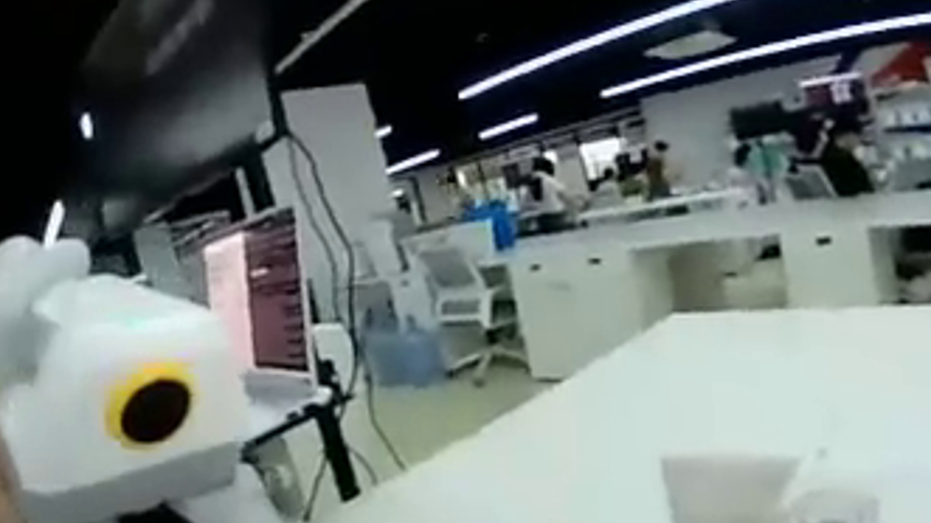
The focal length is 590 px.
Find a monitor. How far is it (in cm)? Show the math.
Position in the image: (257, 293)
Edges: (246, 222), (267, 369)
Size in the image = sqrt((267 - 246)^2 + (369 - 222)^2) = 148 px
True size: about 21.2 cm
Distance = focal length * true size / size in the image = 590 * 21.2 / 148 = 84.5 cm
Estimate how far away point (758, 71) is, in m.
4.309
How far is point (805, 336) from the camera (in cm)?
79.2
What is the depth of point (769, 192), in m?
4.011
